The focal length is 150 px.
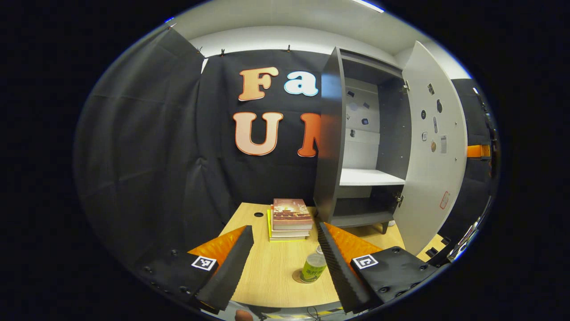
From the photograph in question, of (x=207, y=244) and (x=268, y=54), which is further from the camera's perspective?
(x=268, y=54)

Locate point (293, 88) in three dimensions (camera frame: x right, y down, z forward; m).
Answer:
(0.068, -0.575, 0.850)

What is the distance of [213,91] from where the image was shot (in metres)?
0.82

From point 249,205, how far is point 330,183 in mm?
595

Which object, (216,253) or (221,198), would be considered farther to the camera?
(221,198)

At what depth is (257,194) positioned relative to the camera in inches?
38.66

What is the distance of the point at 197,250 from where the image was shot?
3.03 inches

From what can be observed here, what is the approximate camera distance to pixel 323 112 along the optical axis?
2.195ft

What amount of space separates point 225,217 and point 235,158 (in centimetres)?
56.4

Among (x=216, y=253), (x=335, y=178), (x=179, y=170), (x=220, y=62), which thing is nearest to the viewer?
(x=216, y=253)

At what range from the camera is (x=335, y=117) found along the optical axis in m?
0.49

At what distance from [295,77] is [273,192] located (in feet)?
3.08

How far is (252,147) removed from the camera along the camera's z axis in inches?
35.81

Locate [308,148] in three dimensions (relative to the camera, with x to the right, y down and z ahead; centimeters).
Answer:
(15.7, -9.7, 87.5)

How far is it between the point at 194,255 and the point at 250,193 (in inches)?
37.57

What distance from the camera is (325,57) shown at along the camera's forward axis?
82.0cm

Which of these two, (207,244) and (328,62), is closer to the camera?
(207,244)

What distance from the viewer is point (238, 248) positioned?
9.4 centimetres

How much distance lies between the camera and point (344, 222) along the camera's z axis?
0.49m

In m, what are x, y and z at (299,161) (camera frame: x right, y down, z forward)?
(0.103, -0.009, 0.898)

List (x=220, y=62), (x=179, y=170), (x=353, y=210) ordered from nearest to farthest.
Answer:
(x=353, y=210), (x=179, y=170), (x=220, y=62)

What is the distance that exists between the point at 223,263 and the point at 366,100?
0.98 metres

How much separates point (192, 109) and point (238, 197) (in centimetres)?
79.5
